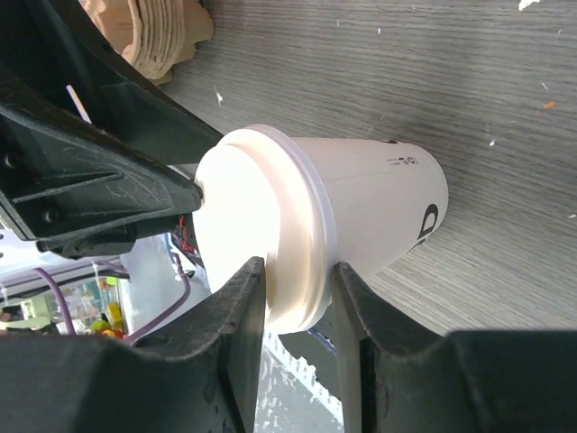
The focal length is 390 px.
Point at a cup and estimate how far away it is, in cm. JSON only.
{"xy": [318, 202], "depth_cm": 13.7}
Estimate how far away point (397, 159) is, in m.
0.188
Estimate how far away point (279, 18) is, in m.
0.290
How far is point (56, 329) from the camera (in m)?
0.939
